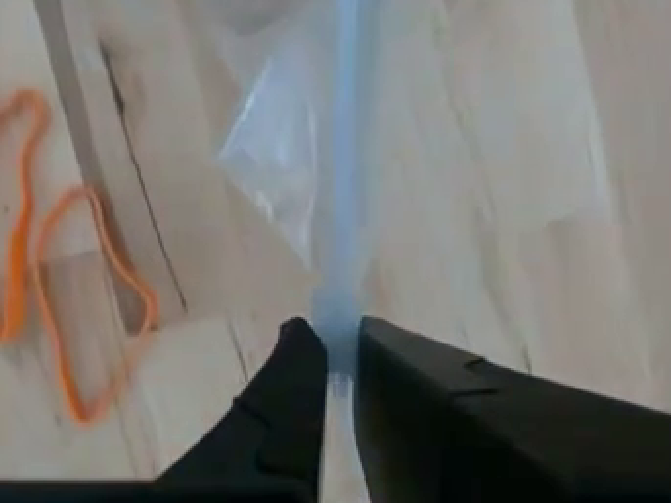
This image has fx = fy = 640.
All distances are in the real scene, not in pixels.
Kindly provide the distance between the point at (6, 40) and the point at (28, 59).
0.9 cm
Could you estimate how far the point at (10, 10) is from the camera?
18.7 cm
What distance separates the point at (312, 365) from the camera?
8.5 cm
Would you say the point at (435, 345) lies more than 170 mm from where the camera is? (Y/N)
N
